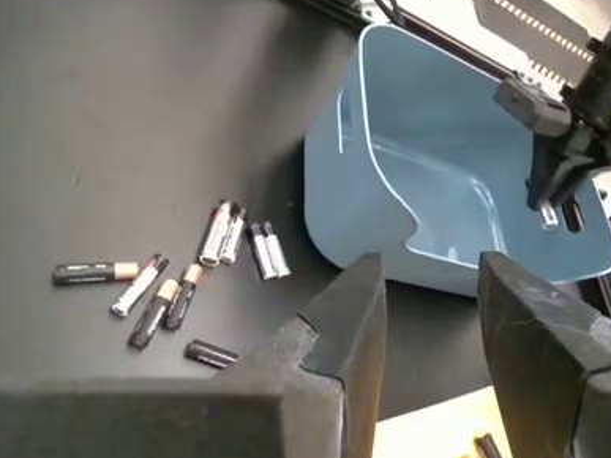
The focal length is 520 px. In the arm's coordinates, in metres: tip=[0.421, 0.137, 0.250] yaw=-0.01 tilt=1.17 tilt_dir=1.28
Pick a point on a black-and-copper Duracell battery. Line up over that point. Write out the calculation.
Black-and-copper Duracell battery: at (149, 321)
Where the gripper would land: below the picture
Error right in the picture ≈ -0.020 m
Error up in the picture ≈ 0.082 m
Picture right, in the arm's axes = (cos(yaw), sin(yaw)) = (cos(-0.01), sin(-0.01)) = (1.000, -0.010)
Picture up, in the arm's axes = (-sin(yaw), cos(yaw)) = (0.010, 1.000)
Move = error right · picture right + error up · picture up = -0.020 · (1.000, -0.010) + 0.082 · (0.010, 1.000) = (-0.019, 0.082) m
Target = tip + move = (0.421, 0.137) + (-0.019, 0.082) = (0.402, 0.219) m
Distance to move = √((-0.019)² + 0.082²) = 0.084 m
Lined up already (within 0.02 m)? 0.084 ≥ 0.02, so no
